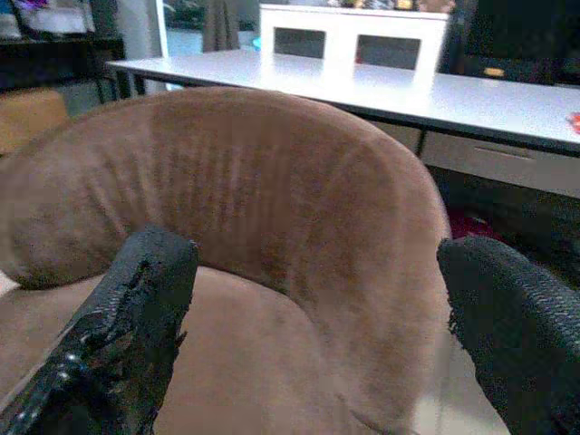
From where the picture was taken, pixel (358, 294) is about 53.4 cm away.
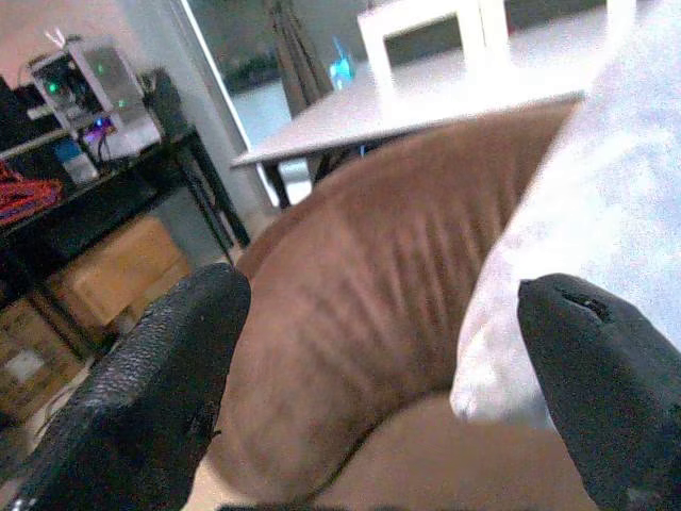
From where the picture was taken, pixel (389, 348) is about 65.2 cm away.
